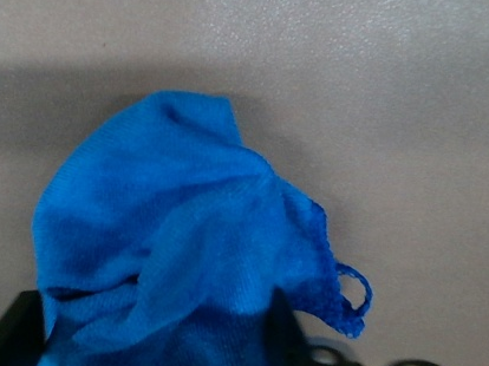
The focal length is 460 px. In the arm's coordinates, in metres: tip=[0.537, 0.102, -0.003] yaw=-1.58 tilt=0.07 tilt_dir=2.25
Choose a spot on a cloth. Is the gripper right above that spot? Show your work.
Cloth: pixel (168, 228)
Where the gripper would land: (152, 305)
Gap right in the picture ≈ 0.009 m
Gap up in the picture ≈ 0.038 m
Picture right, in the arm's axes = (cos(yaw), sin(yaw)) = (cos(-1.58), sin(-1.58)) = (-0.009, -1.000)
Picture up, in the arm's axes = (-sin(yaw), cos(yaw)) = (1.000, -0.009)
Move = gap right · picture right + gap up · picture up = 0.009 · (-0.009, -1.000) + 0.038 · (1.000, -0.009) = (0.038, -0.009) m
New position = tip + move = (0.537, 0.102) + (0.038, -0.009) = (0.575, 0.093) m
Distance to move = √(0.038² + (-0.009)²) = 0.039 m
Lined up (within 0.02 m)? 0.039 ≥ 0.02, so no
